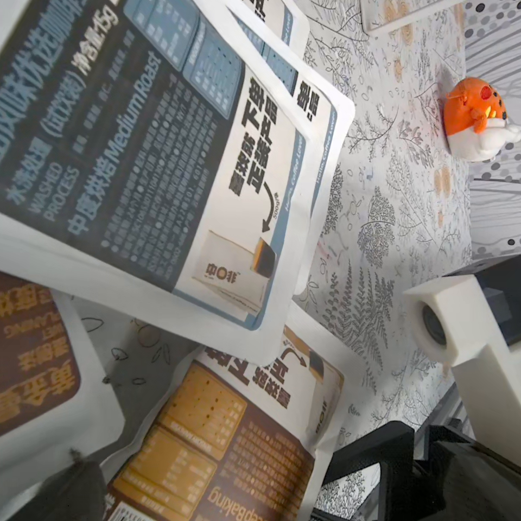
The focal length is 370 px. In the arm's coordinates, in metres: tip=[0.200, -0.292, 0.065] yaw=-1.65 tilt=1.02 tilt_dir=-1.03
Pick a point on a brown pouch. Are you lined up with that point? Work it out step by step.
Brown pouch: pixel (222, 476)
Going straight down, the gripper lands at: (188, 443)
Error right in the image ≈ 0.011 m
Error up in the image ≈ -0.012 m
Image right, in the arm's axes = (cos(yaw), sin(yaw)) = (cos(-1.65), sin(-1.65)) = (-0.079, -0.997)
Image up, in the arm's axes = (-sin(yaw), cos(yaw)) = (0.997, -0.079)
Move = error right · image right + error up · image up = 0.011 · (-0.079, -0.997) + (-0.012) · (0.997, -0.079) = (-0.013, -0.010) m
Goal = tip + move = (0.200, -0.292) + (-0.013, -0.010) = (0.187, -0.302) m
Distance to move = √((-0.013)² + (-0.010)²) = 0.016 m
Lined up (within 0.02 m)? 0.016 < 0.02, so yes
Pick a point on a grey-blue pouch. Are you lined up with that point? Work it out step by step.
Grey-blue pouch: pixel (91, 153)
Going straight down, the gripper lands at: (188, 443)
Error right in the image ≈ -0.036 m
Error up in the image ≈ 0.074 m
Image right, in the arm's axes = (cos(yaw), sin(yaw)) = (cos(-1.65), sin(-1.65)) = (-0.079, -0.997)
Image up, in the arm's axes = (-sin(yaw), cos(yaw)) = (0.997, -0.079)
Move = error right · image right + error up · image up = -0.036 · (-0.079, -0.997) + 0.074 · (0.997, -0.079) = (0.077, 0.030) m
Goal = tip + move = (0.200, -0.292) + (0.077, 0.030) = (0.277, -0.262) m
Distance to move = √(0.077² + 0.030²) = 0.083 m
Lined up (within 0.02 m)? 0.083 ≥ 0.02, so no
